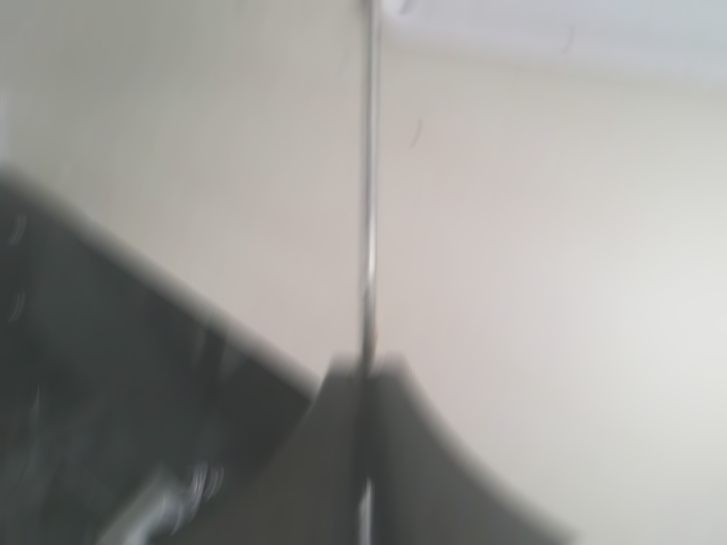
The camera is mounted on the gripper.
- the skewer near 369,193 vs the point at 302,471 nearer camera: point at 302,471
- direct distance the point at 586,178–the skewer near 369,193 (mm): 104
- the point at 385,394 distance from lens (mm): 100
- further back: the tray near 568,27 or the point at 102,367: point at 102,367
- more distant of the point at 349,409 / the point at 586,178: point at 586,178
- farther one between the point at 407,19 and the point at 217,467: point at 217,467
